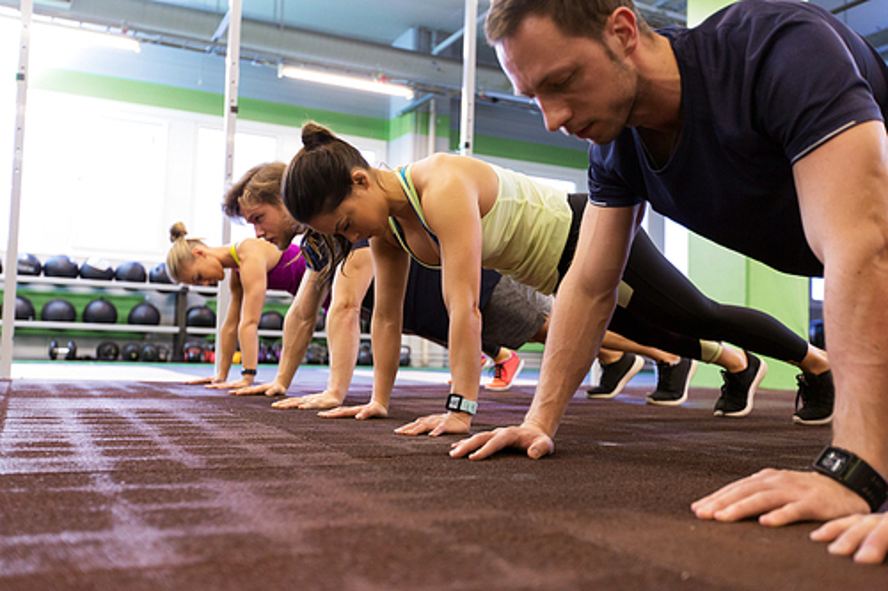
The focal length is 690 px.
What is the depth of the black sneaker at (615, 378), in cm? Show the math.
Edges: (633, 353), (591, 398)
True span parallel to the image plane: about 27.7 cm
Apparent span = sqrt((633 - 591)^2 + (398 - 353)^2) = 62 px
Distance from the camera = focal length * true span / apparent span = 690 * 27.7 / 62 = 308.3 cm
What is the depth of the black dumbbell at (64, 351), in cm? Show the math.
Edges: (48, 350), (76, 350)
True span parallel to the image plane: about 26.5 cm
Apparent span = 76 - 48 = 28 px
Distance from the camera = focal length * true span / apparent span = 690 * 26.5 / 28 = 653.0 cm
